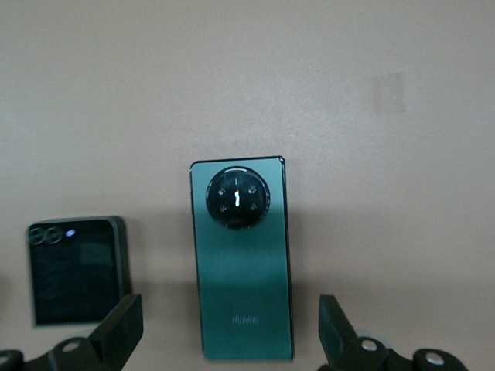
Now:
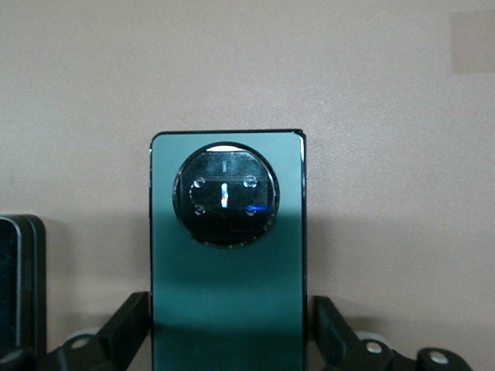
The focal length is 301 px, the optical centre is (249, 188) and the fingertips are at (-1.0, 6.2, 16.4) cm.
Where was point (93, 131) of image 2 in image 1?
[151, 160]
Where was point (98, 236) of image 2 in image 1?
[159, 226]
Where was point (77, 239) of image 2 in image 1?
[146, 229]
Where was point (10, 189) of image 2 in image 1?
[102, 200]
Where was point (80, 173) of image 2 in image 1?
[145, 188]
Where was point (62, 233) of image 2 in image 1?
[136, 226]
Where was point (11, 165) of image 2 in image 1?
[101, 185]
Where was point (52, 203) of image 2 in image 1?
[128, 207]
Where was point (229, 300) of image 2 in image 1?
[243, 262]
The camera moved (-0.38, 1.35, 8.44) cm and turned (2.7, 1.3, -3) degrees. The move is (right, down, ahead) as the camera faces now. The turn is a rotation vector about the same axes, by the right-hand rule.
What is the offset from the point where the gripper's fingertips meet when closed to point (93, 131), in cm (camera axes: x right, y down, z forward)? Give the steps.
In image 1: (151, 160)
Lens distortion: small
Corrected for the turn = (151, 160) rotated by (-2.7, -1.3, 3) degrees = (145, 169)
Shift in x = 145 - 93 = 52 px
Pixels from centre = 145 - 249 = -104 px
Depth = (focal length * move right - pixels from centre * move ahead) / shift = (301 * (-0.38) - (-104) * 8.44) / 52 = (-114.38 - (-877.76)) / 52 = 763.38 / 52 = 14.7 cm
Right of the camera = (x - centre x) * depth / focal length = (93 - 249) * 14.7 / 301 = -7.6 cm
Down from the camera = (y - centre y) * depth / focal length = (131 - 188) * 14.7 / 301 = -2.8 cm
From the fingertips = (right, down, depth) - fingertips = (-7.6, -2.8, 14.7) - (-1.0, 6.2, 16.4) = (-6.6, -9.0, -1.7) cm
If I closed now, would that point be between the fingertips? no
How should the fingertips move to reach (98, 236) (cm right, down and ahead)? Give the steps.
In image 1: (159, 226)
Lens distortion: small
Corrected for the turn = (159, 226) rotated by (-2.7, -1.3, 3) degrees = (149, 236)
Shift in x = 149 - 98 = 51 px
Pixels from centre = 149 - 249 = -100 px
Depth = (focal length * move right - pixels from centre * move ahead) / shift = (301 * (-0.38) - (-100) * 8.44) / 51 = (-114.38 - (-844)) / 51 = 729.62 / 51 = 14.3 cm
Right of the camera = (x - centre x) * depth / focal length = (98 - 249) * 14.3 / 301 = -7.2 cm
Down from the camera = (y - centre y) * depth / focal length = (236 - 188) * 14.3 / 301 = 2.3 cm
From the fingertips = (right, down, depth) - fingertips = (-7.2, 2.3, 14.3) - (-1.0, 6.2, 16.4) = (-6.2, -3.9, -2.1) cm
If I closed now, would that point be between the fingertips? no
